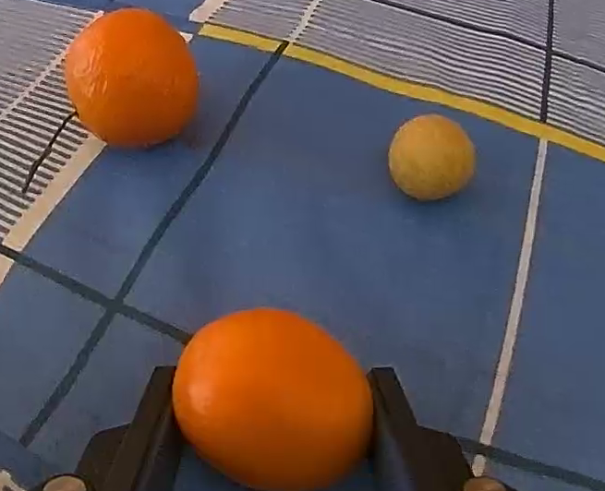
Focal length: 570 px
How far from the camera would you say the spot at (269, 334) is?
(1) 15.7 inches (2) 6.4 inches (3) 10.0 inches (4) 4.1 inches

(4)

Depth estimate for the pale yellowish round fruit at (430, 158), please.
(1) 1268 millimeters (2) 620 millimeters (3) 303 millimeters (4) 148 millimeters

(4)

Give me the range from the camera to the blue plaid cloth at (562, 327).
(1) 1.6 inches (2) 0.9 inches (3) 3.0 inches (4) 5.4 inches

(4)

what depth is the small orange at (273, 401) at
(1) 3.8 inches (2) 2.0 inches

(1)

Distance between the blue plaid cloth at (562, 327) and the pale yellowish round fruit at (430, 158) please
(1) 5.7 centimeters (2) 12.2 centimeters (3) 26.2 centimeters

(1)

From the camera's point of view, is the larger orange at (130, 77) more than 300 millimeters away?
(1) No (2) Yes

(1)

